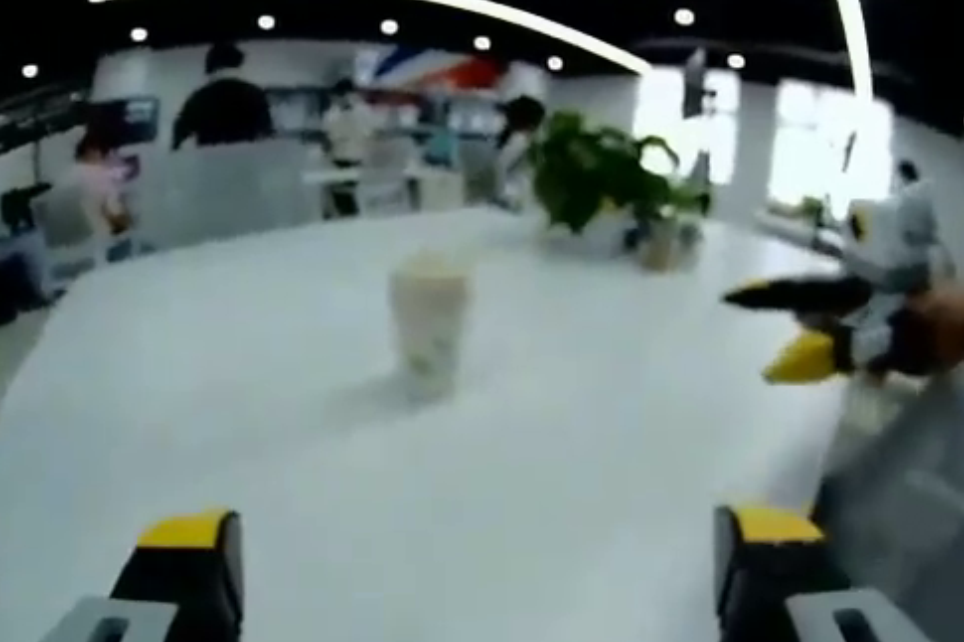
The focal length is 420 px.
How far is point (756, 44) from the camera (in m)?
3.078
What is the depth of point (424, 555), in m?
0.221
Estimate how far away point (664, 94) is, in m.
4.786
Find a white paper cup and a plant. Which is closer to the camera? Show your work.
White paper cup: pixel (430, 291), depth ≈ 31.8 cm
Plant: pixel (589, 167), depth ≈ 72.1 cm
Compare the depths: 31.8 < 72.1
Answer: white paper cup
